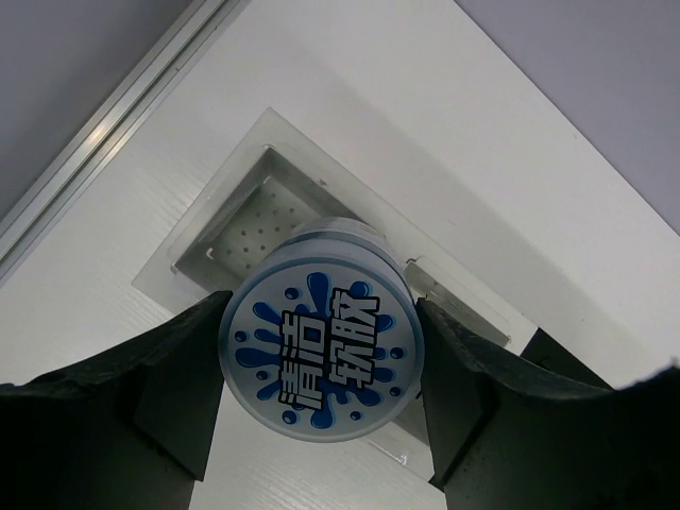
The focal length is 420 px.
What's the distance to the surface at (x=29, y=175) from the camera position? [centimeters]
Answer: approx. 30.2 cm
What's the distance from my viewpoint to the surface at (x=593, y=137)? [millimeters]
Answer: approx. 375 mm
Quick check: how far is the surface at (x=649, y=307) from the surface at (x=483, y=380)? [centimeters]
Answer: approx. 43.0 cm
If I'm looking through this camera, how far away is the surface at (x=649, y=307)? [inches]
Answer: approx. 15.9 in
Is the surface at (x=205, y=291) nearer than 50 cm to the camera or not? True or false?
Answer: true
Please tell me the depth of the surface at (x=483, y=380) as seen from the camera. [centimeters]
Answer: approx. 7.6 cm
